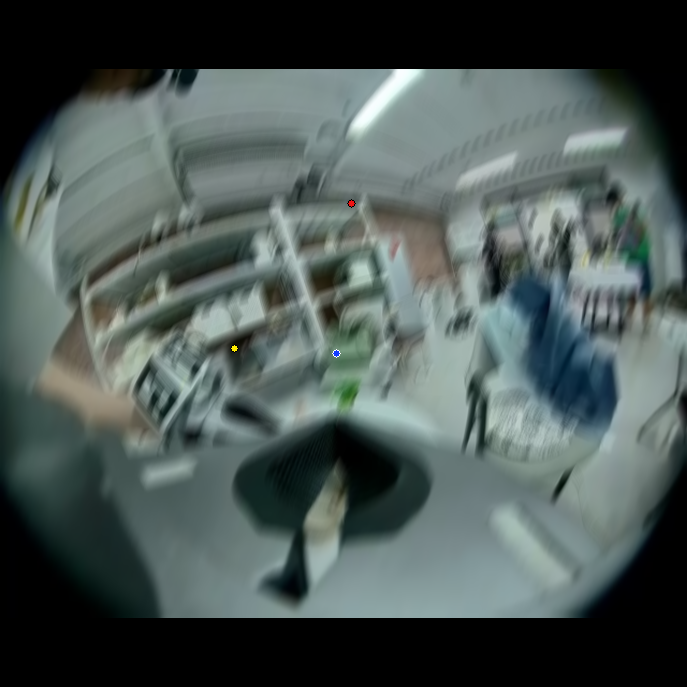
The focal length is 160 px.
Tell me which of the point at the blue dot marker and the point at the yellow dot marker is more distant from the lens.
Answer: The point at the yellow dot marker is farther.
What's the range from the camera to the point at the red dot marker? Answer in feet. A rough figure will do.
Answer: I'd say 7 ft.
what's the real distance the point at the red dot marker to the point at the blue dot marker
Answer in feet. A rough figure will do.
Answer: Roughly 8 ft.
